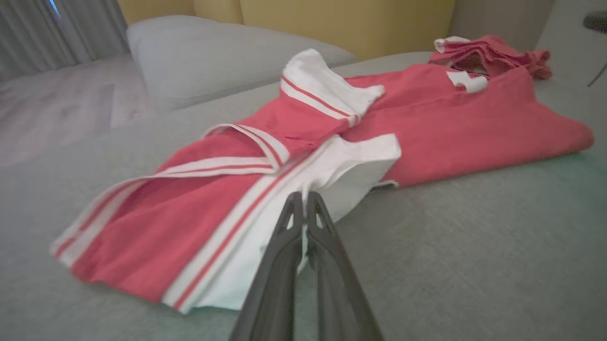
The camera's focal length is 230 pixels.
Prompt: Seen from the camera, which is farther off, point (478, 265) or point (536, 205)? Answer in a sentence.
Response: Point (536, 205) is further.

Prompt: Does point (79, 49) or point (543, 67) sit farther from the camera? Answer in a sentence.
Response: I'd go with point (79, 49).

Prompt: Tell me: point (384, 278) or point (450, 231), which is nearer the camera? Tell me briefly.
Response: Closer: point (384, 278)

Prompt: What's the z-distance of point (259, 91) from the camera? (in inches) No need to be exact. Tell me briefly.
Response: Depth: 14in.

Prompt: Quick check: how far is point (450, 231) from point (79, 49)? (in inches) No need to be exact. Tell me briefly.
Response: roughly 149in

